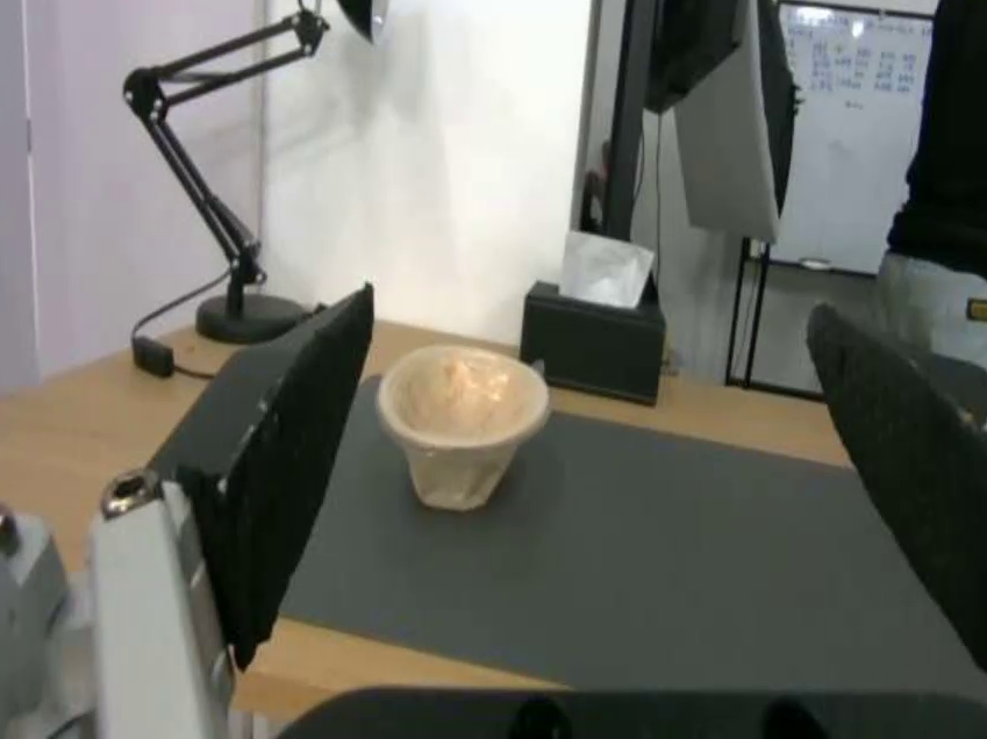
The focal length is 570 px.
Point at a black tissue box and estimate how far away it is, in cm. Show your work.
Location: (602, 351)
Edge pixels: (522, 333), (663, 348)
Span in pixels = √((663 - 522)² + (348 - 333)²) = 142 px
True span ≈ 19.4 cm
Distance from the camera = focal length × true span / span in pixels = 570 × 19.4 / 142 = 77.9 cm
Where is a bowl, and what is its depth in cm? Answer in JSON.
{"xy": [459, 409], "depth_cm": 57.5}
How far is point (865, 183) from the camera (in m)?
2.610
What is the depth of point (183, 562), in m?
0.067
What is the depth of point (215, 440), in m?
0.078
